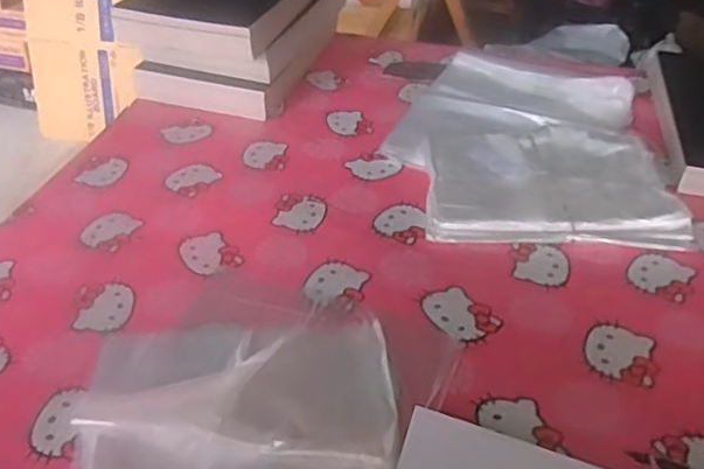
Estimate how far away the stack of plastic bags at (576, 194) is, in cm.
98.4
